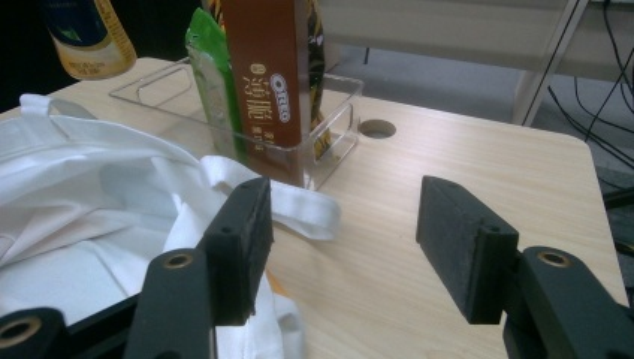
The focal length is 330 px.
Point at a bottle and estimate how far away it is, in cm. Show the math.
Position in the image: (93, 45)
Edge pixels: (56, 46), (119, 22)
Span in the image = sqrt((119 - 56)**2 + (46 - 22)**2) = 67 px
True span ~ 5.2 cm
Distance = focal length * true span / span in the image = 330 * 5.2 / 67 = 25.6 cm
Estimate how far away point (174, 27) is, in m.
1.389
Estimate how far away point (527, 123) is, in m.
1.420
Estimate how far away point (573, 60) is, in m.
1.218
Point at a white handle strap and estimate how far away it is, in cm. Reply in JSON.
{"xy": [307, 211], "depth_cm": 22.2}
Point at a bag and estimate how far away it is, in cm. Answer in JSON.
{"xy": [112, 198], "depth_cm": 30.5}
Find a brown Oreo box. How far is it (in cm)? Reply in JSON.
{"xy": [265, 24], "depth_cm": 22.9}
